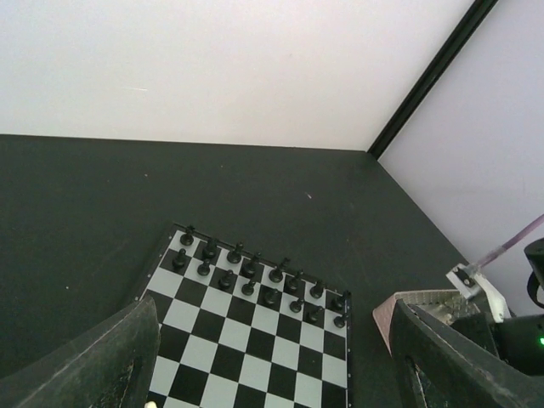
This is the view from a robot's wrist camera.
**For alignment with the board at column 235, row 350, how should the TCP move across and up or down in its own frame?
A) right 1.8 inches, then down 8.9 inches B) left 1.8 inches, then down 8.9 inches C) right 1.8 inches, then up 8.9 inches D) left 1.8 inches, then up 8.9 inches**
B

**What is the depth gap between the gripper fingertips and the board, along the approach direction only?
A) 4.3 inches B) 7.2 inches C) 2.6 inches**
B

